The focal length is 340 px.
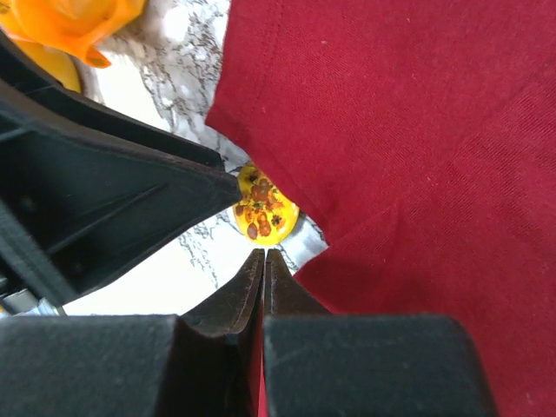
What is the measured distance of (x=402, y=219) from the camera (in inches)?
4.80

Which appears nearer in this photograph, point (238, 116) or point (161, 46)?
point (238, 116)

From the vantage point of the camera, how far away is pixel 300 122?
0.148 m

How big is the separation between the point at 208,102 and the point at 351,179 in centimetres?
9.9

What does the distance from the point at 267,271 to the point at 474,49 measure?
0.309ft

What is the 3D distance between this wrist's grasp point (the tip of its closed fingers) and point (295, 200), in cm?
2.8

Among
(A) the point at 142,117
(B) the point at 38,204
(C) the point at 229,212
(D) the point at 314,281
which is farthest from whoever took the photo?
(A) the point at 142,117

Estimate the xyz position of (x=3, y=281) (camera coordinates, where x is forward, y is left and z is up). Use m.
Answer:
(0.116, 0.095, -0.025)

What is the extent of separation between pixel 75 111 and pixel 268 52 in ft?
0.289

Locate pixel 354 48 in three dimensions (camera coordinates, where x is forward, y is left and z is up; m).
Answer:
(0.127, -0.028, 0.061)

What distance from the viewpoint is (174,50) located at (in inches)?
7.92

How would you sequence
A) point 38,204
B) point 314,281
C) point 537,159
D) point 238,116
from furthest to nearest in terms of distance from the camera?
point 238,116 → point 314,281 → point 38,204 → point 537,159

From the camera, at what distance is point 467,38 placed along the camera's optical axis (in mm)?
103

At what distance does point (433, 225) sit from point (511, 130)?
0.037 meters

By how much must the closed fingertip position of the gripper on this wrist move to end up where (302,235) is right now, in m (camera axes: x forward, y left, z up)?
(0.014, -0.017, 0.008)

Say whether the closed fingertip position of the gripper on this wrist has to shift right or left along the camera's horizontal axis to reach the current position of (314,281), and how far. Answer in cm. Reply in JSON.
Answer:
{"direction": "right", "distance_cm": 2.1}

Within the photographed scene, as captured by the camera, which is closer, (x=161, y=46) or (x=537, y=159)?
(x=537, y=159)

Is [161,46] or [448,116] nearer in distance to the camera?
[448,116]

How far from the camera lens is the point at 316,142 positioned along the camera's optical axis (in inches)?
5.67

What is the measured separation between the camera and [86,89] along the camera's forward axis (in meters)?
0.288

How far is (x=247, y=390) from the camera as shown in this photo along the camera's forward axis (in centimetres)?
6.8

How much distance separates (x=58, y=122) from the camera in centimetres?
11.3

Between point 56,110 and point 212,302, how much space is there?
0.379 feet

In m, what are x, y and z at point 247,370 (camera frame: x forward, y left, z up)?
(0.064, 0.006, -0.030)

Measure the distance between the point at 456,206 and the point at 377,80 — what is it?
0.172ft

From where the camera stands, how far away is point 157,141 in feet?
0.543

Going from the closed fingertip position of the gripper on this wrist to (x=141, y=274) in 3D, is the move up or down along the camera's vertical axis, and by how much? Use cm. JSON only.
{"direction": "down", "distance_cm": 3.5}
